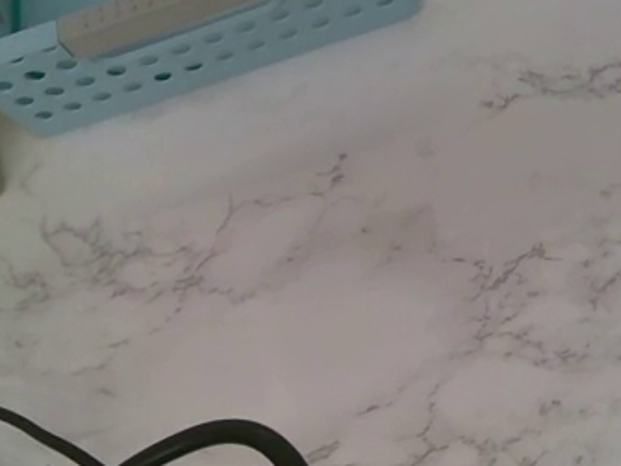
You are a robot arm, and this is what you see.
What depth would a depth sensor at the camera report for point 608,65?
309mm
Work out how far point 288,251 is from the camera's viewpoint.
316mm
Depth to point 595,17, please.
317mm
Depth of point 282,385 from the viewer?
299mm
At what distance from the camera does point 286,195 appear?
324mm
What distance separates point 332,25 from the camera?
320mm
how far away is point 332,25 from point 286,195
76mm
